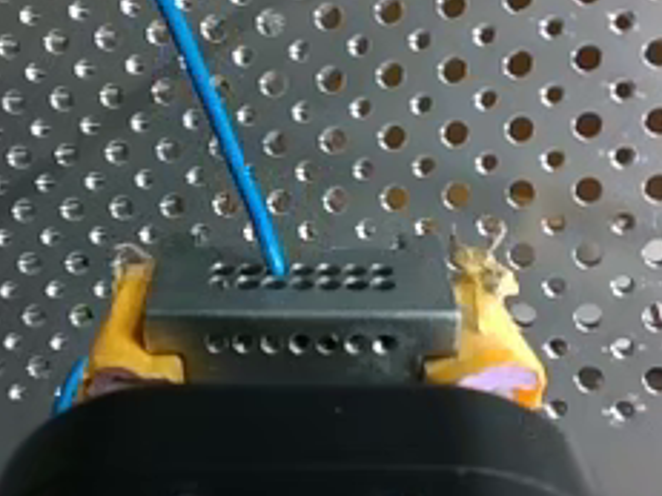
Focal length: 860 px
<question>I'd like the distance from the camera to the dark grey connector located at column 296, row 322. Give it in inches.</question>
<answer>4.6 inches.</answer>
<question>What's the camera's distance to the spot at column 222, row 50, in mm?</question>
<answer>291 millimetres.</answer>
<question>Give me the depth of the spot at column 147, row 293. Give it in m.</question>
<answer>0.122 metres.</answer>
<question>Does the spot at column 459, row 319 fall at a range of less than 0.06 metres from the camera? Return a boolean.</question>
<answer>False</answer>
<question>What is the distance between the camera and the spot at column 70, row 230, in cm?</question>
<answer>31.4 centimetres.</answer>
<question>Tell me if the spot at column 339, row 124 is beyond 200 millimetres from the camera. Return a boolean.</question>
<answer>True</answer>
